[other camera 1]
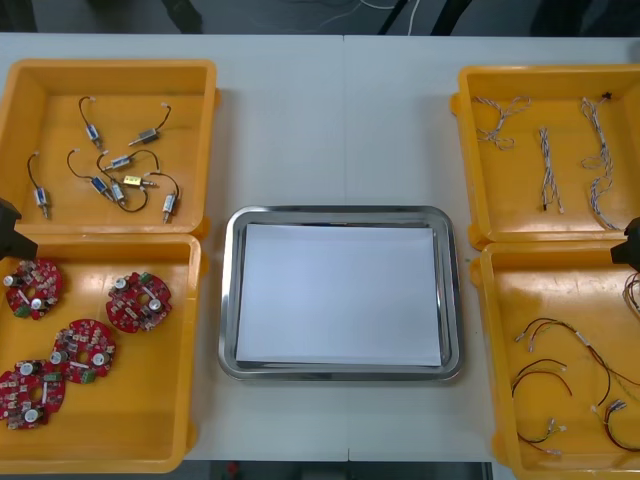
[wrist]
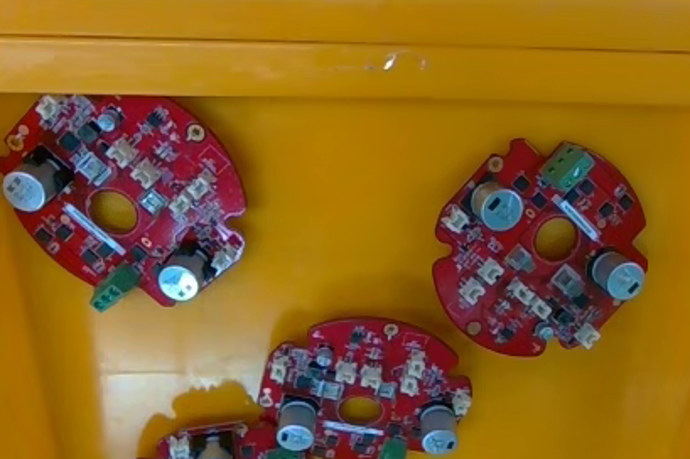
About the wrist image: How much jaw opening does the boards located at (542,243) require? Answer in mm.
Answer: 90 millimetres
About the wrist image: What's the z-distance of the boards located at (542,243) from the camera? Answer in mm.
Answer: 276 millimetres
